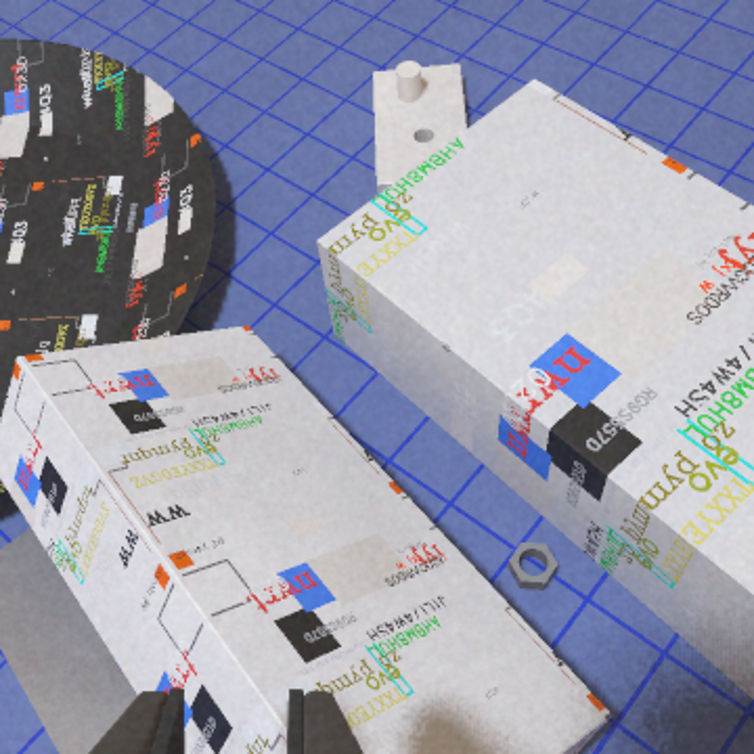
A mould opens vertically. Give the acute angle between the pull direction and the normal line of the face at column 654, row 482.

0°

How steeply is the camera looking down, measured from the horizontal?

57°

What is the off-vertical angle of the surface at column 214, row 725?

36°

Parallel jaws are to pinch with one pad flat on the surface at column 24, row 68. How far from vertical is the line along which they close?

31°

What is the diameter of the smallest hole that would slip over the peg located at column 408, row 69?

1.0 centimeters

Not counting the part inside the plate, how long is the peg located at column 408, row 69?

1.3 centimeters

